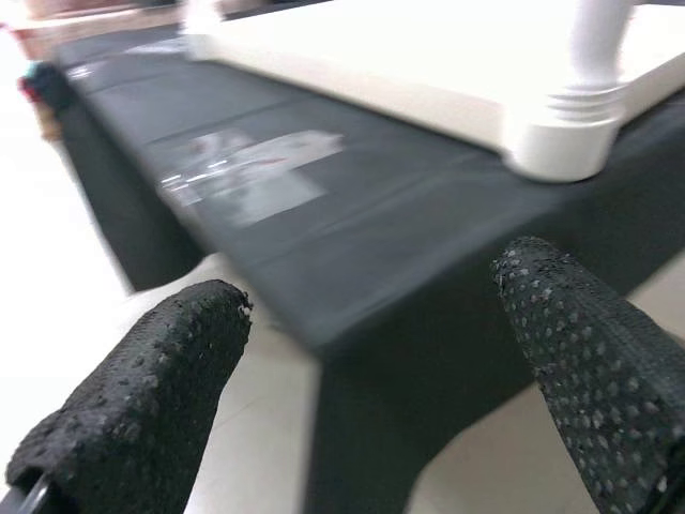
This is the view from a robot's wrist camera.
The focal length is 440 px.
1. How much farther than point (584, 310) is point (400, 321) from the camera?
Along the optical axis, point (400, 321) is offset behind point (584, 310) by 11.0 cm.
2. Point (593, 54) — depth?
From the look of it, point (593, 54) is 21.4 cm from the camera.
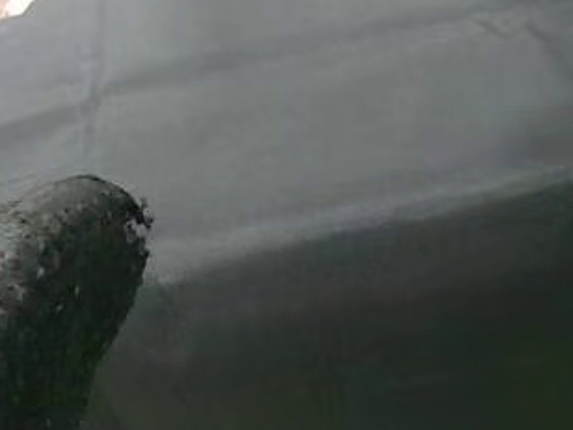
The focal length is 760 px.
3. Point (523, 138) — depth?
From the look of it, point (523, 138) is 17.5 cm from the camera.
